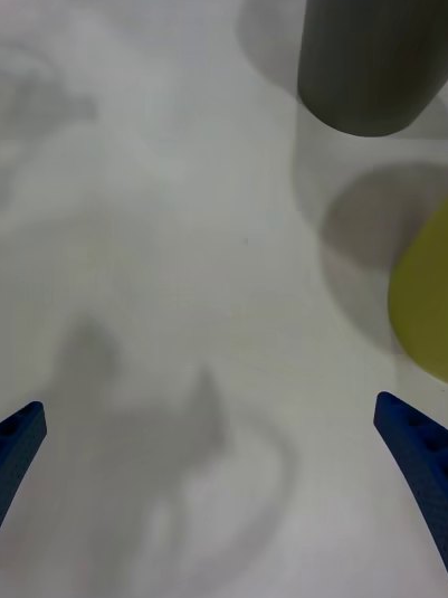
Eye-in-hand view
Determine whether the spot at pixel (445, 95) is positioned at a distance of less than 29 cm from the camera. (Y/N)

N.

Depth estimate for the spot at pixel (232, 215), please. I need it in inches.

17.9 in from the camera.

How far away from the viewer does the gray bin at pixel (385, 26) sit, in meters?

I'd say 0.357 m.

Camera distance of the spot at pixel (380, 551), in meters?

Approximately 0.367 m.

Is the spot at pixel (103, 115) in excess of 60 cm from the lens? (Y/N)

N.

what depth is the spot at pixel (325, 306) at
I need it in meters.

0.431 m, roughly.

